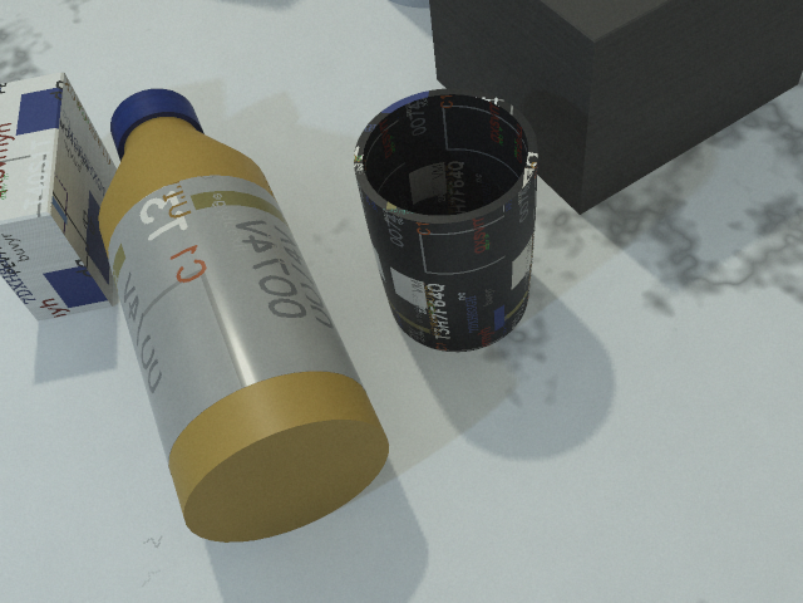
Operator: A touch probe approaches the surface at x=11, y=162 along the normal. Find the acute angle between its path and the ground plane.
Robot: 90 degrees.
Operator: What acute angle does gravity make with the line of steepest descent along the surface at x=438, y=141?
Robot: 1 degree.
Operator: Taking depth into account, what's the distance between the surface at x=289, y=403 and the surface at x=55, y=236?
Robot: 11 cm.
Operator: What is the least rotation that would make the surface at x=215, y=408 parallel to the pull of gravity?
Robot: 71 degrees.
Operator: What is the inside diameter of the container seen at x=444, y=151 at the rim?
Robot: 4 cm.
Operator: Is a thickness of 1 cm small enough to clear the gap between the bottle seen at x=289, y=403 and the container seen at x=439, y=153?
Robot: Yes.
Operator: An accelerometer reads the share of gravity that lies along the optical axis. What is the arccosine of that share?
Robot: 35 degrees.
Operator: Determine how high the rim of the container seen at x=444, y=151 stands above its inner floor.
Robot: 6 cm.
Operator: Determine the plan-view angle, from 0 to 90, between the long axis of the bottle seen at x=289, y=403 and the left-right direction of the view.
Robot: 67 degrees.
